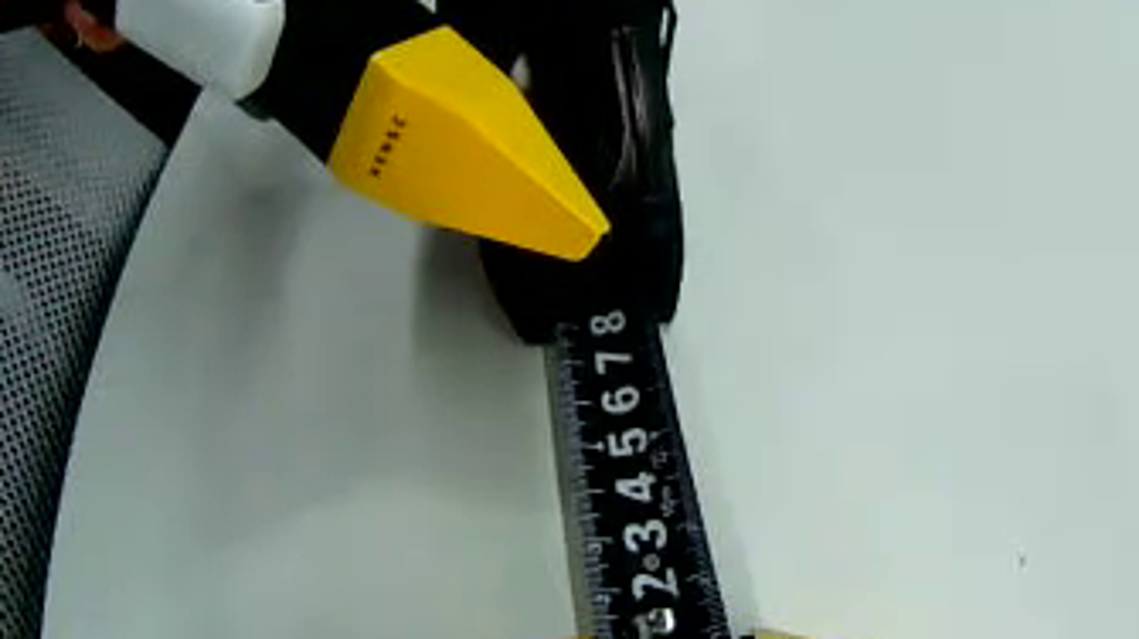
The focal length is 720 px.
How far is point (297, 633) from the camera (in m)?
0.130
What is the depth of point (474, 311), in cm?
17.8
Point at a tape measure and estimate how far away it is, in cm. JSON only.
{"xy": [661, 623], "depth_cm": 11.2}
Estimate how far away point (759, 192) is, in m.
0.195
